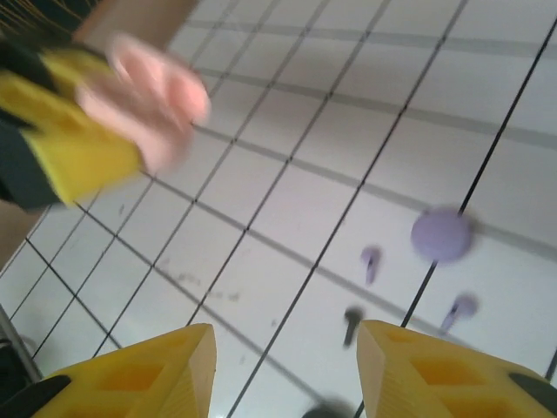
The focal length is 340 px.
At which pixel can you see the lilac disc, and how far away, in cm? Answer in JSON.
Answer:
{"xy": [441, 235], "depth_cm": 29.2}

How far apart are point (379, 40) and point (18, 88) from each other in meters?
0.419

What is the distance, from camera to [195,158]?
0.497 m

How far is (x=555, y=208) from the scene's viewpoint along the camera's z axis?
11.11 inches

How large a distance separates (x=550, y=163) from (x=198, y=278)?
0.370m

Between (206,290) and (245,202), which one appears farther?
(245,202)

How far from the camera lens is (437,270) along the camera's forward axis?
301 millimetres

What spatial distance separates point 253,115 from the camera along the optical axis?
48.3 centimetres

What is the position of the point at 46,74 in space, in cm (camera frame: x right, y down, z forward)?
(-10.9, -6.5, 16.0)

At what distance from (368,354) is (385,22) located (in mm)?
479

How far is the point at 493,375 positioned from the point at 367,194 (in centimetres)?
30.7

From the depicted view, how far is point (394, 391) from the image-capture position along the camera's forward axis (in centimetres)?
6.4

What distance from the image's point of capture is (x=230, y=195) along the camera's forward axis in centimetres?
44.0

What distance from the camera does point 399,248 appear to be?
0.323m

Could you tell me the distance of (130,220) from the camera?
50.2cm

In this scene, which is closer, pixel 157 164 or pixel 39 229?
pixel 157 164

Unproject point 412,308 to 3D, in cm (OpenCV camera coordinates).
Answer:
(11.6, 8.3, 29.7)
